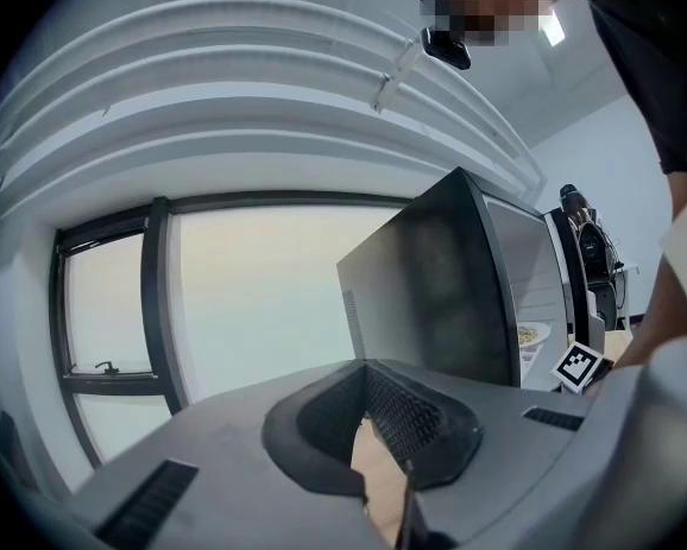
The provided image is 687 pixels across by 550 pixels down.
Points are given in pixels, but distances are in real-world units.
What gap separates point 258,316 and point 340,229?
65.1cm

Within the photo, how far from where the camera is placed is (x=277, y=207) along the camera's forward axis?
0.951m

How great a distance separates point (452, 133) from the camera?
32.72 inches

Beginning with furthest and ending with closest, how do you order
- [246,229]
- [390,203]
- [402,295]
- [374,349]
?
[390,203] → [246,229] → [374,349] → [402,295]

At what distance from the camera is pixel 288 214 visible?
0.964 m

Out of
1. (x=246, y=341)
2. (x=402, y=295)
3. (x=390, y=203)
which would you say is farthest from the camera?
(x=390, y=203)

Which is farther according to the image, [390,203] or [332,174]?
[390,203]

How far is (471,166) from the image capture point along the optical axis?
1176 mm

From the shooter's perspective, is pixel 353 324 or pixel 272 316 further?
pixel 272 316

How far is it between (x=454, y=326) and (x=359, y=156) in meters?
0.951

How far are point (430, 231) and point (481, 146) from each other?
1513mm

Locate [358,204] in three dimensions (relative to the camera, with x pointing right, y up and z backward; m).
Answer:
(0.092, 0.456, -1.114)

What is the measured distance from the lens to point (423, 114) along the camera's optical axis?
70.3 centimetres

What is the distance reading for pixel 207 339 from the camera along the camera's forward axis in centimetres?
72.2

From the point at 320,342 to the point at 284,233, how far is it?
602 millimetres

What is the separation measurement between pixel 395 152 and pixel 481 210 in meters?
1.089

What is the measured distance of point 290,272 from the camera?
90.7 centimetres

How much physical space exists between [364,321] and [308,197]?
87.2 centimetres

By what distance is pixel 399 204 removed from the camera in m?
1.212

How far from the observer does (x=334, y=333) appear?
911 mm

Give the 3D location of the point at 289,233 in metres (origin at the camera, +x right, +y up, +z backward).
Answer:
(-0.294, 0.224, -0.946)

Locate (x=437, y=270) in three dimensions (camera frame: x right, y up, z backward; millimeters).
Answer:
(91, 5, -160)
